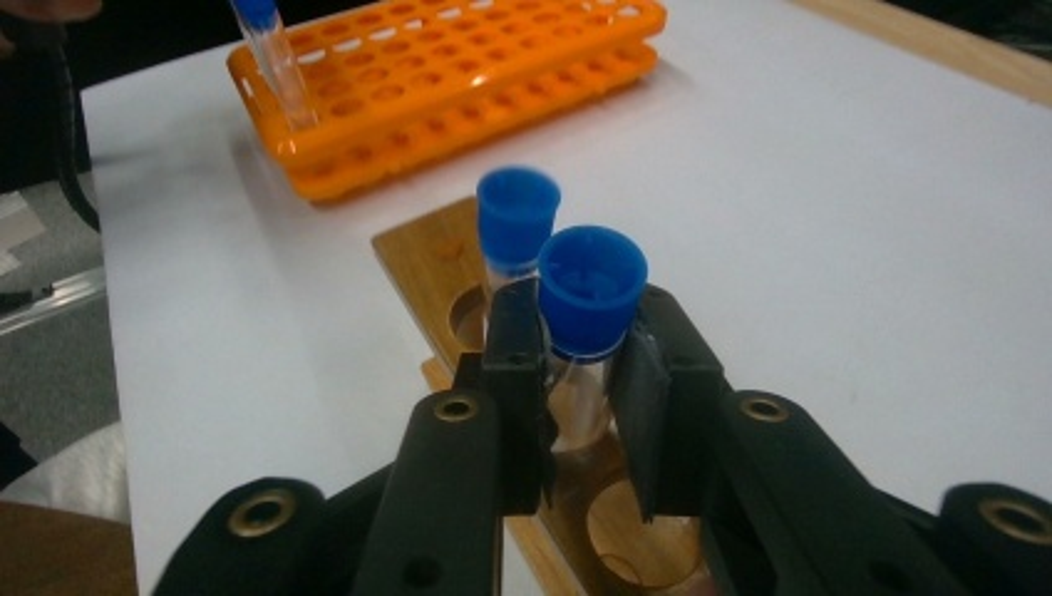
Depth comparison of the blue cap located at (594, 261) and the blue-capped tube located at (264, 45): the farther is the blue-capped tube.
The real-world width of the blue cap located at (594, 261) is close to 14 millimetres.
